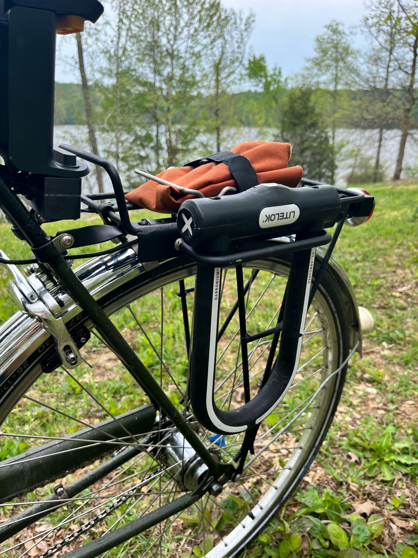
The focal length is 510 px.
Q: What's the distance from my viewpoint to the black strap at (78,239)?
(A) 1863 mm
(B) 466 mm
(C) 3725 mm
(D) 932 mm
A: B
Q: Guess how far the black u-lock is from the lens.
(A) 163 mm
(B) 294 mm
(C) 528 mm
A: C
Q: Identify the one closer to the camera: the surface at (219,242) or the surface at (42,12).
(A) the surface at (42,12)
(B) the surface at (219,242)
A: A
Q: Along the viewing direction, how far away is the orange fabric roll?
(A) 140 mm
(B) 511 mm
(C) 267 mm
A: B
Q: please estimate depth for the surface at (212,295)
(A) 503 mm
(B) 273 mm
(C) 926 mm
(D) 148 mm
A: A
